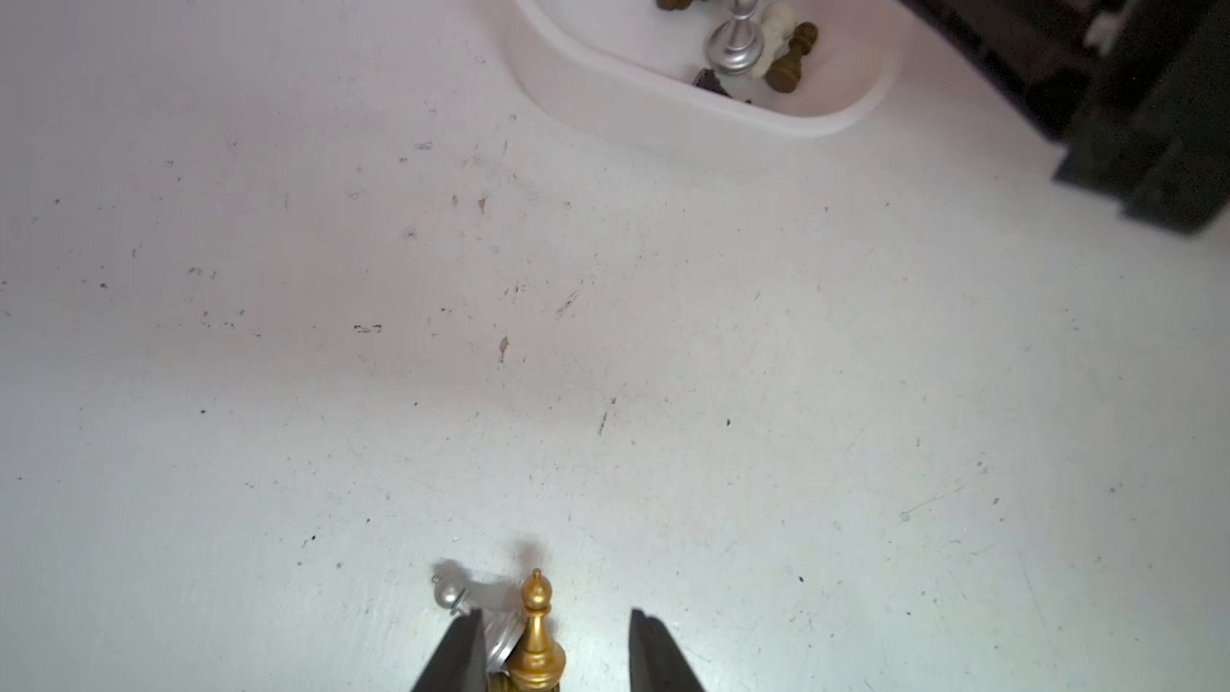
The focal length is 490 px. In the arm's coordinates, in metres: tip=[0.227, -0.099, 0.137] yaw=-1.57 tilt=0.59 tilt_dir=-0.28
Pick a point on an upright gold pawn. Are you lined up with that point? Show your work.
Upright gold pawn: at (536, 635)
Spot straight below the gripper: (500, 516)
Error right in the image ≈ 0.014 m
Error up in the image ≈ -0.045 m
Image right, in the arm's axes = (cos(yaw), sin(yaw)) = (cos(-1.57), sin(-1.57)) = (0.001, -1.000)
Image up, in the arm's axes = (-sin(yaw), cos(yaw)) = (1.000, 0.001)
Move = error right × image right + error up × image up = 0.014 × (0.001, -1.000) + (-0.045) × (1.000, 0.001) = (-0.045, -0.014) m
Target = tip + move = (0.227, -0.099) + (-0.045, -0.014) = (0.182, -0.113) m
Distance to move = √((-0.045)² + (-0.014)²) = 0.047 m
Lined up (within 0.02 m)? 0.047 ≥ 0.02, so no
